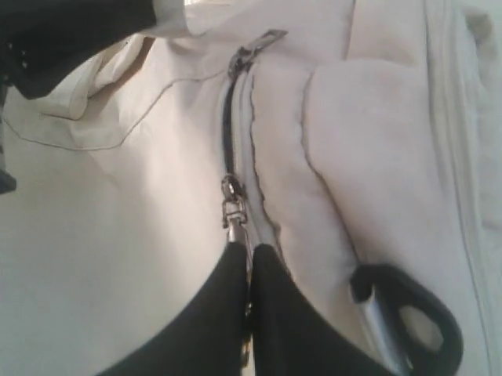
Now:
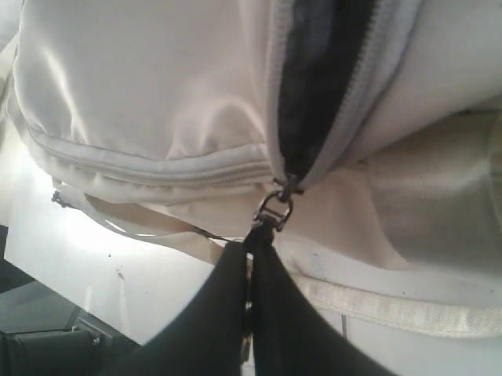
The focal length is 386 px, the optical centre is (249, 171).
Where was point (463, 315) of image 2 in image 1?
out of view
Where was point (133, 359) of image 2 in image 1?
on the gripper
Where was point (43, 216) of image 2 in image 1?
out of view
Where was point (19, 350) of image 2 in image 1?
out of view
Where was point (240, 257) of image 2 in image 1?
on the gripper
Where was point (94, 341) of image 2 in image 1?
out of view
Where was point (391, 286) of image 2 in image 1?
out of view
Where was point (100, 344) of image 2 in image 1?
out of view
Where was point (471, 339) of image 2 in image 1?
out of view
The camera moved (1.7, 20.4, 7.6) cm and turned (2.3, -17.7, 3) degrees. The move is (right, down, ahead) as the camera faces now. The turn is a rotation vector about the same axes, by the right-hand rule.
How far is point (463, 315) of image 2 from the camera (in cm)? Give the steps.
Same point in image 1: out of view, so can't triangulate
Depth ~ 21.7 cm
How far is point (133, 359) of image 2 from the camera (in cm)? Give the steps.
Same point in image 1: it moves with the camera, so can't triangulate
Depth ~ 6.1 cm
